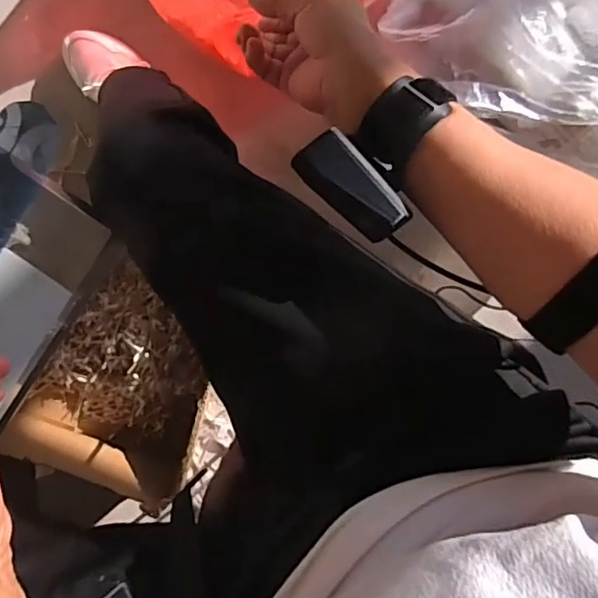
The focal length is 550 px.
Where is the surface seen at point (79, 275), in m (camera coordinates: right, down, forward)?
(-0.169, -0.019, 0.407)

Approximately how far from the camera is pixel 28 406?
861 millimetres

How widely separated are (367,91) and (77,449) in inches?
26.90

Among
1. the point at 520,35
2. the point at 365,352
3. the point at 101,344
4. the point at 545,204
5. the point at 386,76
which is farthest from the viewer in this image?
the point at 101,344

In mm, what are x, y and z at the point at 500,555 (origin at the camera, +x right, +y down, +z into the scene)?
(66, 84, 217)

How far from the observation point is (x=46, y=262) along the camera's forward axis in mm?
402

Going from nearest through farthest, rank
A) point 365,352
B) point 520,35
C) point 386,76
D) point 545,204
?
point 545,204
point 386,76
point 365,352
point 520,35

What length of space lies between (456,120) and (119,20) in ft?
2.217

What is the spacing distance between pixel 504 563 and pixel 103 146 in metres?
0.330

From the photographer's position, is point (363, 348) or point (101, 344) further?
point (101, 344)

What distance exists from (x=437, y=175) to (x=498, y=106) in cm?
34.0

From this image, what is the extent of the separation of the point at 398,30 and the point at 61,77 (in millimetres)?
514

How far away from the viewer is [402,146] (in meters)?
0.316

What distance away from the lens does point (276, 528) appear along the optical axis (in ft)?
1.189

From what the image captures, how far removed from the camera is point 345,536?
1.103 ft

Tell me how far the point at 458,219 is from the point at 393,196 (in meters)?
0.036

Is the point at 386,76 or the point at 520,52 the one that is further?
the point at 520,52

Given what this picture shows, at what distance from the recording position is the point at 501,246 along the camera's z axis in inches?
12.16

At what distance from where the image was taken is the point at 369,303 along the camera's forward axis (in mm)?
374

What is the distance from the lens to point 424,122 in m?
0.307

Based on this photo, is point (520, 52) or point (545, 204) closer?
point (545, 204)

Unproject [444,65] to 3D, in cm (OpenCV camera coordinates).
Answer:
(16.7, -27.4, 64.1)

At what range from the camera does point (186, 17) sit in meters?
0.692
